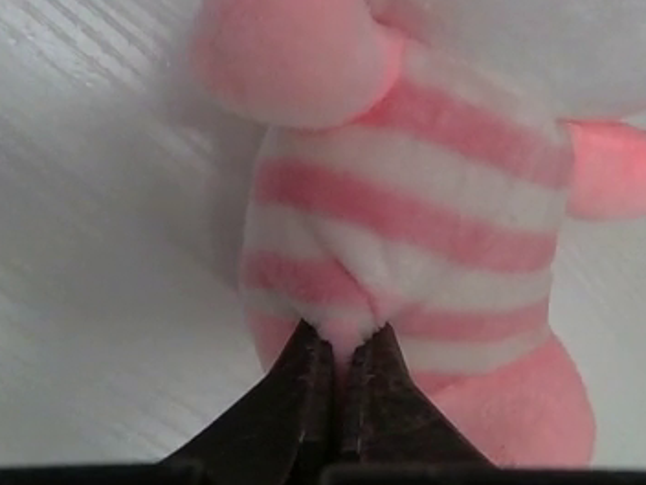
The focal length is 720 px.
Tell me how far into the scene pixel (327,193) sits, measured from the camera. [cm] Roughly 13.0 centimeters from the viewpoint.
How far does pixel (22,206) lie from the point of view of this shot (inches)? Depth: 6.9 inches.
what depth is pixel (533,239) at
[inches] Pixel (533,239) sits about 5.7 inches away.
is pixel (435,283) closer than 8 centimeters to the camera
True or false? False
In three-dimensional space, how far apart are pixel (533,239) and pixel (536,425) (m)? Roughly 0.042 meters in a straight line.
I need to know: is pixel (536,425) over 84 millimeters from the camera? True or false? True
